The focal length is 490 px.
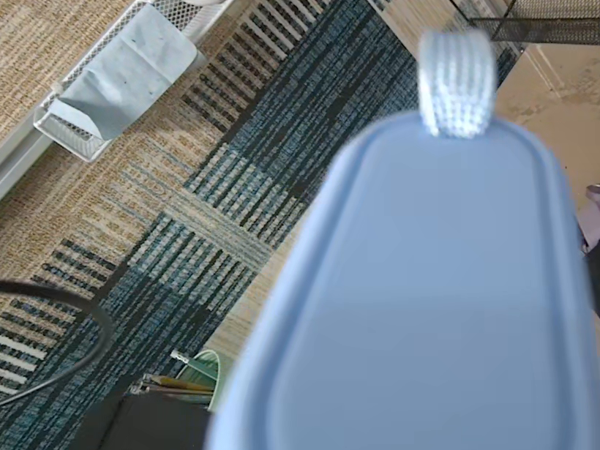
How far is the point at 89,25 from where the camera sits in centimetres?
56.5

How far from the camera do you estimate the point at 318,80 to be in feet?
2.15

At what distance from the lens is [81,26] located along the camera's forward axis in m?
0.56

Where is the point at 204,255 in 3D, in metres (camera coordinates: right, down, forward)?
(-0.110, 0.033, 0.678)

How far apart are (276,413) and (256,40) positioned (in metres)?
0.60

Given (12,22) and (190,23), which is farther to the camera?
(12,22)

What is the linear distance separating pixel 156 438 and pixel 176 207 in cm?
52.7

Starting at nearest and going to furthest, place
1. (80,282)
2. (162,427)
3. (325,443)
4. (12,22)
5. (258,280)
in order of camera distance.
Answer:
(325,443), (162,427), (12,22), (80,282), (258,280)

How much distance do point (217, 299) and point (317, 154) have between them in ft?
0.72

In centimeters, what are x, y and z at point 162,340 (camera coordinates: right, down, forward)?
(-16.0, 13.1, 69.5)

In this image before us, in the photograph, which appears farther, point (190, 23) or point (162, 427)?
point (190, 23)

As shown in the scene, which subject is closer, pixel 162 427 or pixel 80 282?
pixel 162 427

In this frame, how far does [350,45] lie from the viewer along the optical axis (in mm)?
652

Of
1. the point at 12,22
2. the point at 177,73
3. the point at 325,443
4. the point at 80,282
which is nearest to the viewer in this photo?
the point at 325,443

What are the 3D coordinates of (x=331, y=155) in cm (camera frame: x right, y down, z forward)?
(4.7, -9.1, 68.9)

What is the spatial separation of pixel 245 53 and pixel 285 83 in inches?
2.26

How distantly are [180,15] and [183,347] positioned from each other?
387 millimetres

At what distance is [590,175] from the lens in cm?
47.0

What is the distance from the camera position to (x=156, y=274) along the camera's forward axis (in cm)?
66.7

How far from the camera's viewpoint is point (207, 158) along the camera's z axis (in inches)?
25.36

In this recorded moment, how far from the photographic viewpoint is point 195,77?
24.05 inches

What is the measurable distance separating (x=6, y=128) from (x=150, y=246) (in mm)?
179

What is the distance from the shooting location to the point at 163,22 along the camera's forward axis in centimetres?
47.8
